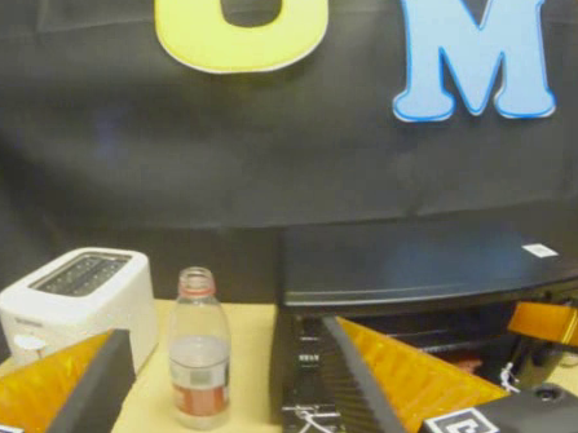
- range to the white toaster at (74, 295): 41 centimeters
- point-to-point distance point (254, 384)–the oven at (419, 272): 28 centimeters
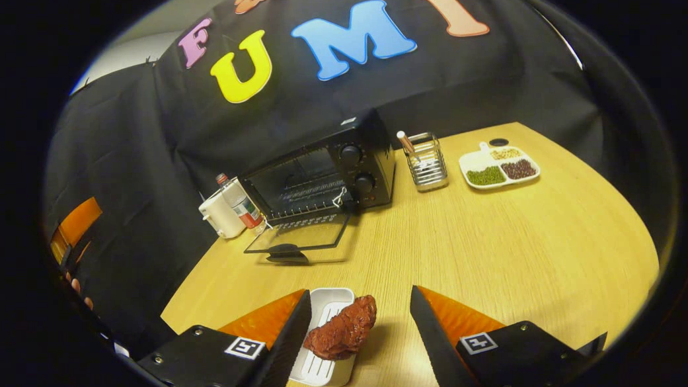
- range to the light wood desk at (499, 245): 21 centimeters
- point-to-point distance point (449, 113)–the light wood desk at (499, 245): 51 centimeters
